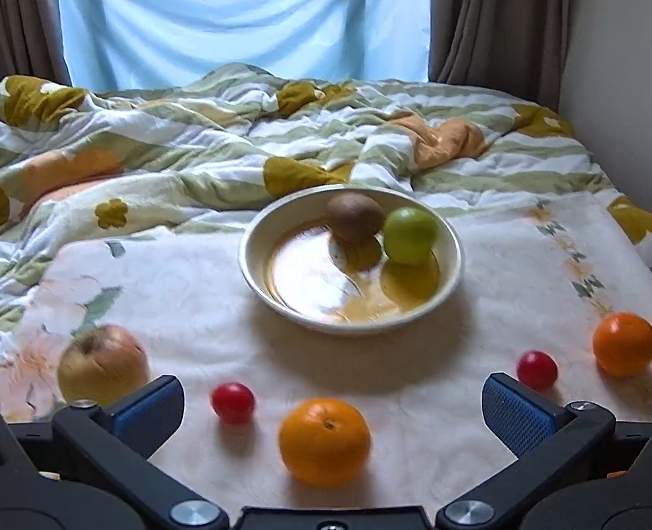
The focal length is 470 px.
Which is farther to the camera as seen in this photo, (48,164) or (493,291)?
(48,164)

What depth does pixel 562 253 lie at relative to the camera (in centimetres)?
44.3

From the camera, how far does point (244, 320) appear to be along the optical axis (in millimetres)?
385

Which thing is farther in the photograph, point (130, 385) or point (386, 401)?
point (386, 401)

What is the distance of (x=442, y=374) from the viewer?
34.0cm

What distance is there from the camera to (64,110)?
0.940 meters

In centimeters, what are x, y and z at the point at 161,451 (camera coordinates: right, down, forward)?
(-11.5, 12.9, 29.2)

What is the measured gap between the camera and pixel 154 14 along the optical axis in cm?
135.0

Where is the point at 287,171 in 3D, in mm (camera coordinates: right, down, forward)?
(-70, -170, 840)

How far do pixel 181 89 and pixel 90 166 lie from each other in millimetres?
471

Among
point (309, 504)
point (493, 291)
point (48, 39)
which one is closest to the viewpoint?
point (309, 504)

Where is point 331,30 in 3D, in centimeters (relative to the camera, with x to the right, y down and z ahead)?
(1.7, -79.7, 144.2)

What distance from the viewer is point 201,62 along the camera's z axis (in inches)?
57.92

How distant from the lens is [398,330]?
374mm

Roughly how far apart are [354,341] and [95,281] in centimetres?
26.4

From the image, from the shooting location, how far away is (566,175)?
884 millimetres

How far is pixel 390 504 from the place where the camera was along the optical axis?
0.264 m

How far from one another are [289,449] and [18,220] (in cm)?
89.8

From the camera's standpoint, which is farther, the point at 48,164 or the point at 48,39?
the point at 48,39

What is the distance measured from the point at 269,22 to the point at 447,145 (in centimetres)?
84.2

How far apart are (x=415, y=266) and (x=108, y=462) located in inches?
14.70

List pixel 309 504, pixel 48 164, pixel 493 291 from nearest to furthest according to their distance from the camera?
pixel 309 504 → pixel 493 291 → pixel 48 164

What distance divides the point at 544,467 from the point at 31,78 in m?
1.345
